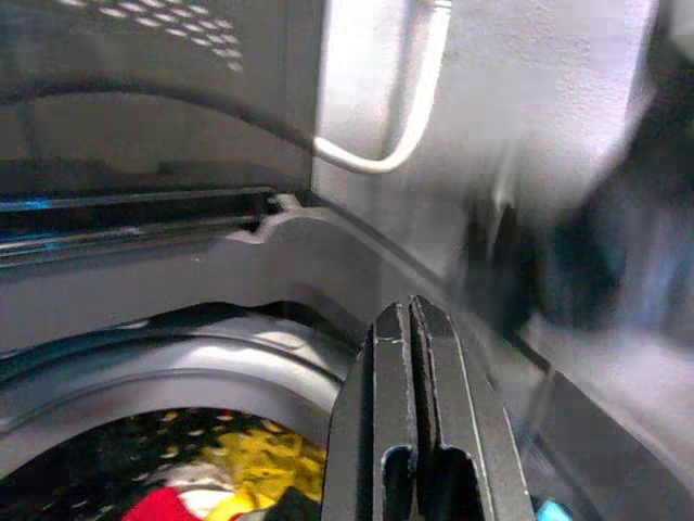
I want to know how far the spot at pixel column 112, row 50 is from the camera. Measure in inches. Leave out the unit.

11.3

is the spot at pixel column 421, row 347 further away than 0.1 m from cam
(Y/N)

N

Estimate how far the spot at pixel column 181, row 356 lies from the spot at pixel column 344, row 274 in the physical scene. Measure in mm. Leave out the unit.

179

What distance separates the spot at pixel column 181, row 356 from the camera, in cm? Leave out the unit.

42.6

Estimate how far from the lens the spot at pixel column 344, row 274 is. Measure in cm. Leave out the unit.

39.8

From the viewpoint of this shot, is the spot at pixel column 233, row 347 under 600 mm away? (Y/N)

Y

